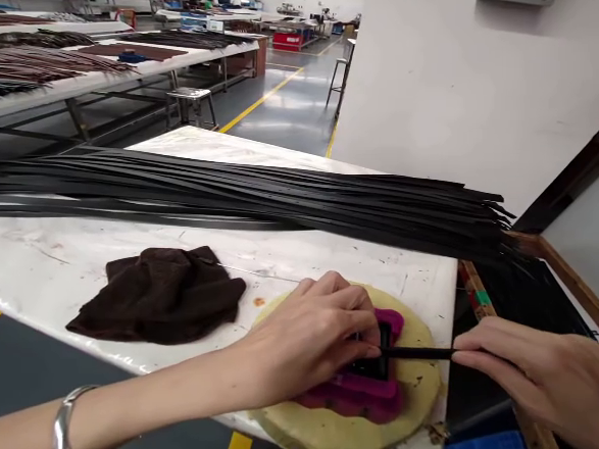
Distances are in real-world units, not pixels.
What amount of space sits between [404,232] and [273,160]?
38.0 cm

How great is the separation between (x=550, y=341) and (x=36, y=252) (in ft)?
1.913

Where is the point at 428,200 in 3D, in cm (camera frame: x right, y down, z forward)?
(24.2, -6.0, 59.8)

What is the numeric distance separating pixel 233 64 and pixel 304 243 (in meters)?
4.889

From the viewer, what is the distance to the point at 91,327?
0.393m

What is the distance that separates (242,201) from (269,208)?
1.92 inches

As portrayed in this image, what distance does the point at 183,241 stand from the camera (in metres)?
0.514

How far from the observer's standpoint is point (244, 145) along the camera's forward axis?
0.781 m

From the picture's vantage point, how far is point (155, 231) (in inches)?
20.88

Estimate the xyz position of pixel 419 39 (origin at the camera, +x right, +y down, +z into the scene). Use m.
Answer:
(0.319, -0.653, 0.762)

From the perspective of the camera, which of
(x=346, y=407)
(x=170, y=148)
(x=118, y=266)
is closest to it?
(x=346, y=407)

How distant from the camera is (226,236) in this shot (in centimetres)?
52.6

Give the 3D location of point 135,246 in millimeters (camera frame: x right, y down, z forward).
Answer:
(-234, 38, 504)

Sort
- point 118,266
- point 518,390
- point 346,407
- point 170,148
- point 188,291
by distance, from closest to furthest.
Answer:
point 518,390 < point 346,407 < point 188,291 < point 118,266 < point 170,148

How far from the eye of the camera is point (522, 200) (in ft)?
4.026

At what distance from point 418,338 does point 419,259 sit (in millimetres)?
191

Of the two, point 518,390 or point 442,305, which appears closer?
point 518,390

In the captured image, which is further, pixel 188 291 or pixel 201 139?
pixel 201 139

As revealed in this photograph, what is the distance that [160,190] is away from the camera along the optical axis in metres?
0.581

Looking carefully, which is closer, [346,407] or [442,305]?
[346,407]

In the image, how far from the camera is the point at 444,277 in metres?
0.494

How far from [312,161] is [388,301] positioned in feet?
1.581

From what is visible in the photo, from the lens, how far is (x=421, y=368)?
1.118 feet
